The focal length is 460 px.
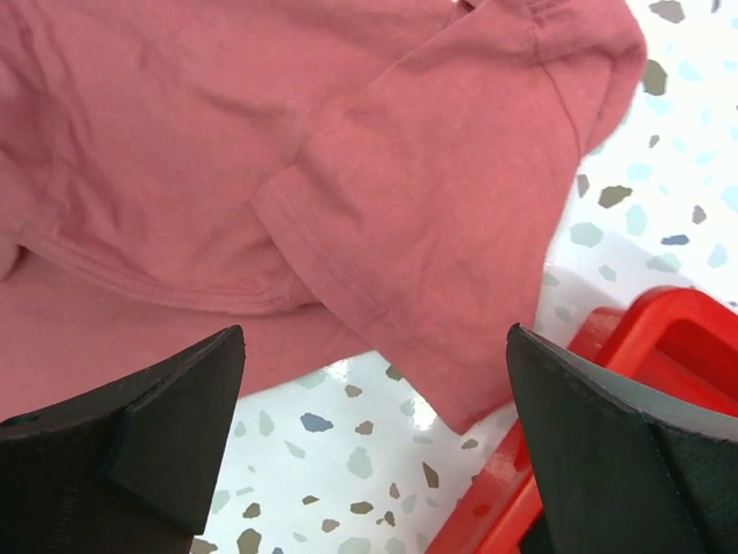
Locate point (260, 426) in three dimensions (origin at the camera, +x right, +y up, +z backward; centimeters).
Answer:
(-7.2, -8.7, -27.6)

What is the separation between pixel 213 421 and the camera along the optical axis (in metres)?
0.122

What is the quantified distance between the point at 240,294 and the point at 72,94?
152 millimetres

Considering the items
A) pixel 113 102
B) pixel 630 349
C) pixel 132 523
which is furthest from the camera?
pixel 113 102

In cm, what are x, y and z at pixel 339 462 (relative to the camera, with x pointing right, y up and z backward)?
(-2.4, -10.9, -27.7)

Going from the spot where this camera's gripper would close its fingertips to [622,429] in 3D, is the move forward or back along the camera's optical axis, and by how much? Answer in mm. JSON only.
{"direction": "back", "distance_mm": 70}

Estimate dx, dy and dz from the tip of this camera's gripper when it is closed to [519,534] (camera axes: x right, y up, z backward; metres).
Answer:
(0.064, -0.094, -0.051)

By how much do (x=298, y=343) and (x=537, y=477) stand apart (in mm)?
175

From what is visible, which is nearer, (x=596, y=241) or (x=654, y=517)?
(x=654, y=517)

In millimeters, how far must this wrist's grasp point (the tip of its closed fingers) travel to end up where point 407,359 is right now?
126

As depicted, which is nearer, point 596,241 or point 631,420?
point 631,420

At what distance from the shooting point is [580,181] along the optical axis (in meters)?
0.265

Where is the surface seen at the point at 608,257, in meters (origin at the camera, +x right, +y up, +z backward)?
(0.137, 0.016, -0.268)

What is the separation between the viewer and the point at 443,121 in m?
0.262

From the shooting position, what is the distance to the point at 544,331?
10.70 inches

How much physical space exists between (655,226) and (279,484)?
27.5 centimetres

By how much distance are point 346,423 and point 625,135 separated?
237 millimetres

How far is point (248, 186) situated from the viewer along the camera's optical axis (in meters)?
0.265

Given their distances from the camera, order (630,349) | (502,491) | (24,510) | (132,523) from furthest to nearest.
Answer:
1. (502,491)
2. (630,349)
3. (132,523)
4. (24,510)

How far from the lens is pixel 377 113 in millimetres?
261

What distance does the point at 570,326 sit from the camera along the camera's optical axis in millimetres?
272

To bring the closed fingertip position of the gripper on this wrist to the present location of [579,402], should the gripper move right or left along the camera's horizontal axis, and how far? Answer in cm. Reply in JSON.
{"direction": "right", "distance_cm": 4.4}

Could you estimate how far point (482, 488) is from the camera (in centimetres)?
25.6

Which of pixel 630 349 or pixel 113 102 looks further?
pixel 113 102

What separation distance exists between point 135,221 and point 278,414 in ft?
0.470

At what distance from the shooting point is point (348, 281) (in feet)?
0.879

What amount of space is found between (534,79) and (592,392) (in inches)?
8.84
